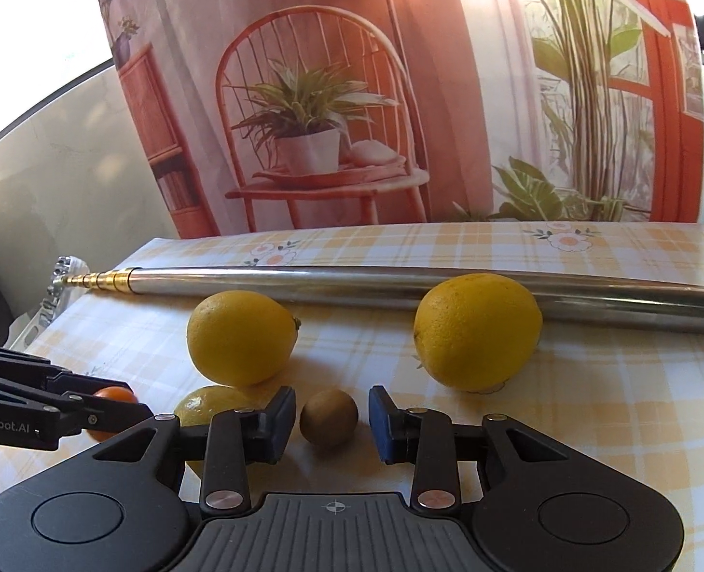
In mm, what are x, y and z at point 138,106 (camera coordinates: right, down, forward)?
(-538, -476, 728)

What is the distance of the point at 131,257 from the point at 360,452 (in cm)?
51.6

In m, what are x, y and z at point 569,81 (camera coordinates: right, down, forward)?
(0.320, -0.304, 0.394)

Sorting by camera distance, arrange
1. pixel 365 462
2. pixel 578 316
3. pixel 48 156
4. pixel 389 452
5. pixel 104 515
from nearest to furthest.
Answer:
pixel 104 515 < pixel 389 452 < pixel 365 462 < pixel 578 316 < pixel 48 156

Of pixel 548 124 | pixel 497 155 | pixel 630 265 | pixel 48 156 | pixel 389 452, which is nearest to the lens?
pixel 389 452

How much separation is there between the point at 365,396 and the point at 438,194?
50.7 centimetres

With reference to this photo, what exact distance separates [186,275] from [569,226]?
352 mm

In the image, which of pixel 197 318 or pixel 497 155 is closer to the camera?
pixel 197 318

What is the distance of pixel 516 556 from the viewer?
0.038 metres

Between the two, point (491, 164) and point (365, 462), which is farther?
point (491, 164)

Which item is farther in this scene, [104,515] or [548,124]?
[548,124]

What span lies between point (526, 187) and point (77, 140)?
1296 mm

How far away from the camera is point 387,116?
0.564 metres

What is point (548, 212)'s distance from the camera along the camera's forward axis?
1.733ft

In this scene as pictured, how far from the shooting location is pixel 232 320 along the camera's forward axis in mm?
177

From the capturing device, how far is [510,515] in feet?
0.154

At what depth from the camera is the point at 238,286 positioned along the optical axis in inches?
10.69

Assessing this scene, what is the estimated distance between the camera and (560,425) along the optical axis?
135mm

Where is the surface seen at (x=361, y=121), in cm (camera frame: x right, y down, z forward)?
(1.9, -28.7, 58.4)

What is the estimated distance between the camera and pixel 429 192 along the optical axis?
618 millimetres

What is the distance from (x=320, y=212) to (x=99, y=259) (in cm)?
90.7

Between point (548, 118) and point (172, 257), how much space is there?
1.898 feet

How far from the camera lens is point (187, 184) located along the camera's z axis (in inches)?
32.42
